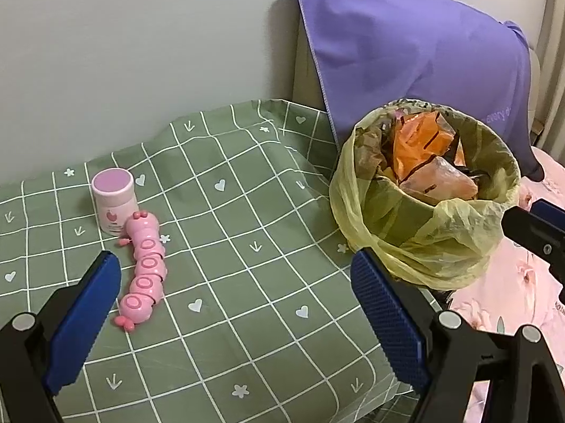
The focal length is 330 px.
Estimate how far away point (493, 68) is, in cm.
56.8
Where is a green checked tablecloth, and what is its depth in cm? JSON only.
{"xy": [238, 310], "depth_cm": 29.4}
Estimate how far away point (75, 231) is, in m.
0.348
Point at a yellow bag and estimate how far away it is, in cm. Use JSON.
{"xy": [424, 235], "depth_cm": 30.6}
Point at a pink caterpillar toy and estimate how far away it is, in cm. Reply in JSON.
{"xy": [144, 272], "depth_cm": 29.8}
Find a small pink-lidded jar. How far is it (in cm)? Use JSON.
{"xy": [114, 201], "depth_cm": 33.3}
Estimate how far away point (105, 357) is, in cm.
23.7
